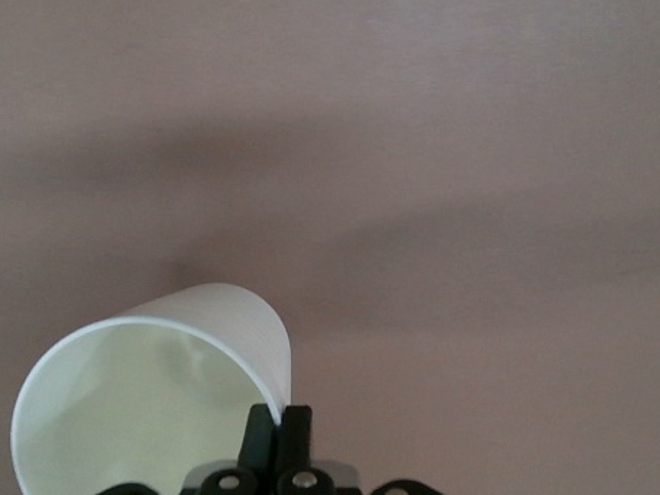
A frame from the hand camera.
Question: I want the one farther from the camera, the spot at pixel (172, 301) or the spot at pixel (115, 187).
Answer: Looks like the spot at pixel (115, 187).

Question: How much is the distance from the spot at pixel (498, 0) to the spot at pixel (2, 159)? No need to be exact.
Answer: They're about 259mm apart.

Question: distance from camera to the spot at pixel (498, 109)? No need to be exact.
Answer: About 276mm from the camera.

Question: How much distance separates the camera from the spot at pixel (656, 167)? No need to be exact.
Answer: 285mm.

